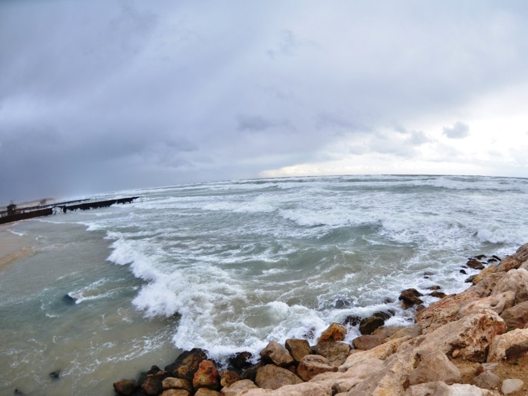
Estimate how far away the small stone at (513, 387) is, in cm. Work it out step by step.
Edge pixels: (500, 389), (523, 381)
Physical size: about 22.6 cm
Apparent size = sqrt((523 - 500)^2 + (389 - 381)^2) = 24 px
Focal length: about 300 px
Distance = focal length * physical size / apparent size = 300 * 22.6 / 24 = 282.5 cm
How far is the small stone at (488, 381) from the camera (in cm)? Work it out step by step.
Edge pixels: (473, 380), (500, 380)
Physical size: about 27.3 cm
Apparent size = 500 - 473 = 27 px
Distance = focal length * physical size / apparent size = 300 * 27.3 / 27 = 303.3 cm
